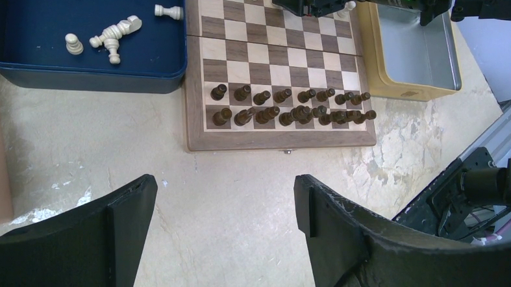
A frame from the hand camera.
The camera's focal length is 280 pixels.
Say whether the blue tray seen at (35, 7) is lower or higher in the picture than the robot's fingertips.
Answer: Higher
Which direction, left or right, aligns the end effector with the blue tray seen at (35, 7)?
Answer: Left
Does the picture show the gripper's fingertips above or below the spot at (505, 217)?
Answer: Above
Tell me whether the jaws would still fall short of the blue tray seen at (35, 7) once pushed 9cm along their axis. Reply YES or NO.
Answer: YES
